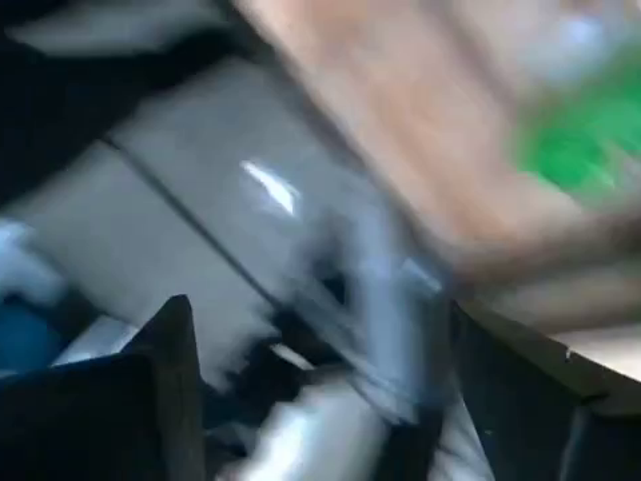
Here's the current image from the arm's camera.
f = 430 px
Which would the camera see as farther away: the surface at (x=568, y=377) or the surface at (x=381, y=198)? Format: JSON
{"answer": "surface at (x=381, y=198)"}
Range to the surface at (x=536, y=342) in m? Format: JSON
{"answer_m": 0.074}
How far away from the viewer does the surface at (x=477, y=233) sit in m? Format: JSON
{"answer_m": 0.273}
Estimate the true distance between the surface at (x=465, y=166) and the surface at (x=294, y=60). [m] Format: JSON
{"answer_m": 0.118}
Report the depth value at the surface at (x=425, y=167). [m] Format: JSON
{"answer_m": 0.260}
